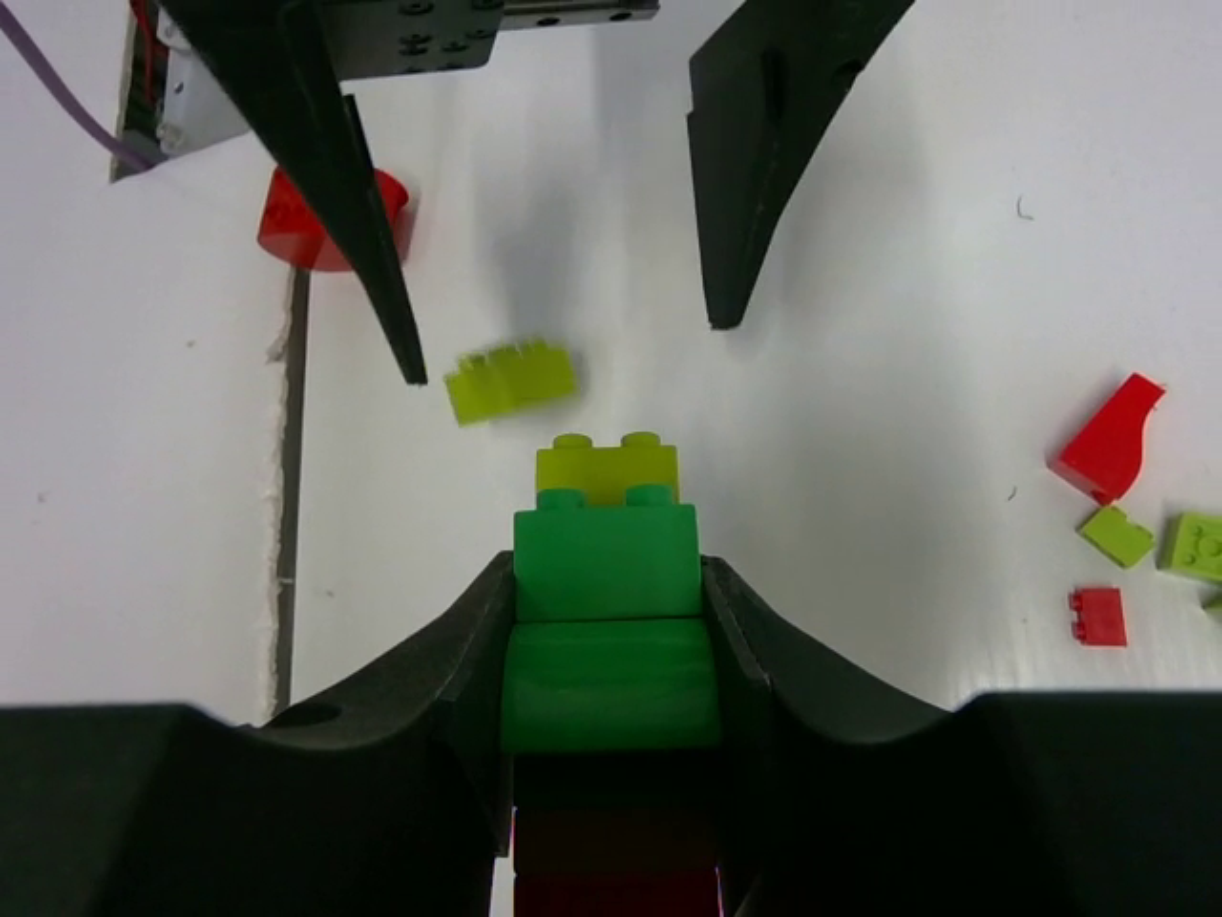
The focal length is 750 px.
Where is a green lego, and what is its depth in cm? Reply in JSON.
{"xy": [1121, 539], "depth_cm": 20.7}
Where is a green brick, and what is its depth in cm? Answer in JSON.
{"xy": [596, 686], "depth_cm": 11.0}
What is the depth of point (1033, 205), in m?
0.239
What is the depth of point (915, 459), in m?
0.236
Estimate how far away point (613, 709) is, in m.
0.109
